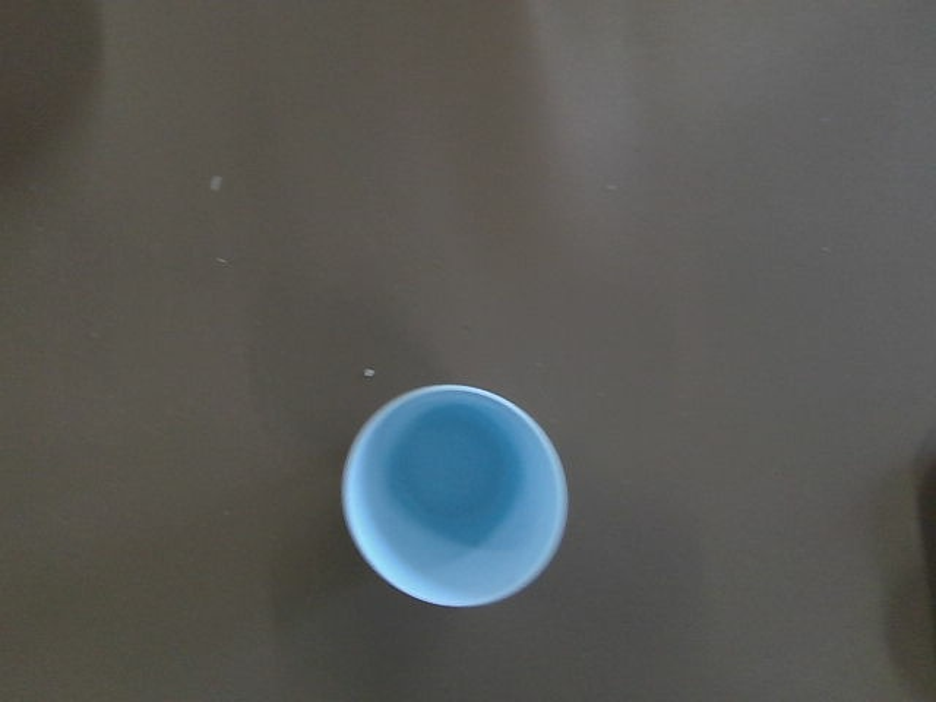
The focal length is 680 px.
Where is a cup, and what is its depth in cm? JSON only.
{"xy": [454, 486], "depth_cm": 28.8}
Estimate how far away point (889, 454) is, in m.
0.306
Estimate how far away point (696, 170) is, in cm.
30.9
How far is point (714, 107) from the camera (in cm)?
31.0
